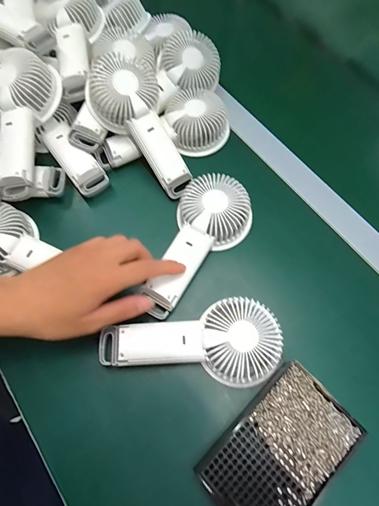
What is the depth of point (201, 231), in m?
0.341
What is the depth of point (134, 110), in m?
0.368
